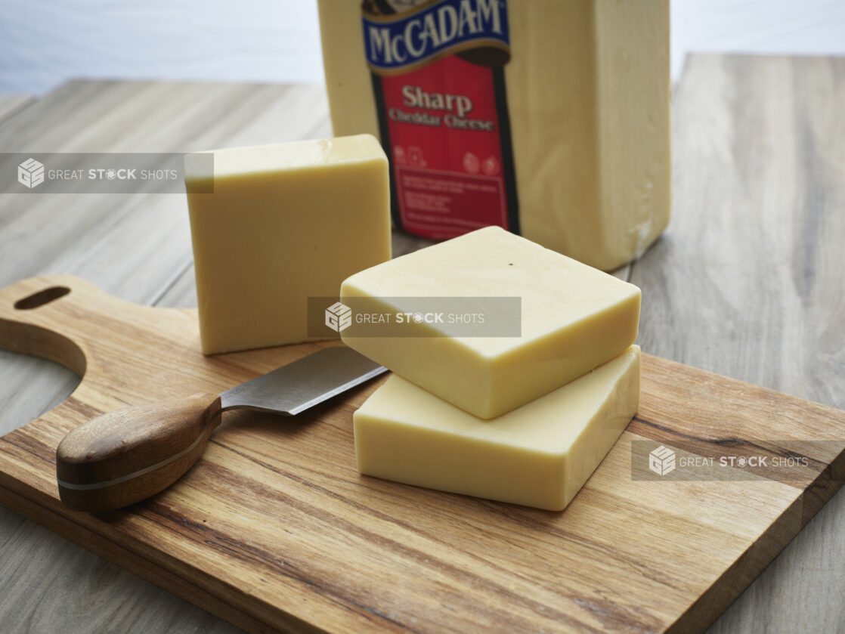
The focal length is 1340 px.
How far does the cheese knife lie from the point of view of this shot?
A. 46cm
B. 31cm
A
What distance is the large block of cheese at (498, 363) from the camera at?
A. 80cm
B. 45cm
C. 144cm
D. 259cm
B
